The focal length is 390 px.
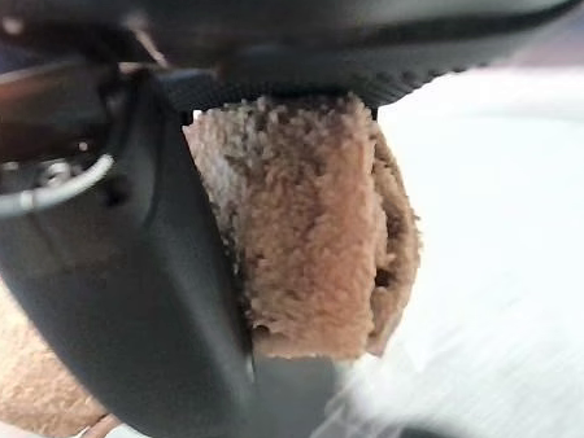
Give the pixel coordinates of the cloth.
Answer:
(312, 219)

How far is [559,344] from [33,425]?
18.9 centimetres

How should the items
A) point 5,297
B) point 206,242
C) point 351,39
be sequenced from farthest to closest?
point 5,297 → point 206,242 → point 351,39

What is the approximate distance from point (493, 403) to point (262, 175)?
0.133 metres

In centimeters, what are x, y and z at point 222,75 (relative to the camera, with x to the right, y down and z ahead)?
(-1.0, -2.1, 5.7)

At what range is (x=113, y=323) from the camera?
0.066 m

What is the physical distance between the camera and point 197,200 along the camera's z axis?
7.0 centimetres

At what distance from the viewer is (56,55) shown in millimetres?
48

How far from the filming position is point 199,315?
0.070 m

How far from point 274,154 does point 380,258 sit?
0.033m

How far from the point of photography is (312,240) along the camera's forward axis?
0.268ft

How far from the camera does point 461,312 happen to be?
18.7 centimetres

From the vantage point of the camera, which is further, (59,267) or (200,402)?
(200,402)

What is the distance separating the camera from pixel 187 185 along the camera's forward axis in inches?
2.65

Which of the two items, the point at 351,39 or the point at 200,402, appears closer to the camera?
the point at 351,39

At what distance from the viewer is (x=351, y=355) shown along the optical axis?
0.289 ft

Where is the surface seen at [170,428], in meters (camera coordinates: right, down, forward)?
(-0.028, 0.048, 0.088)
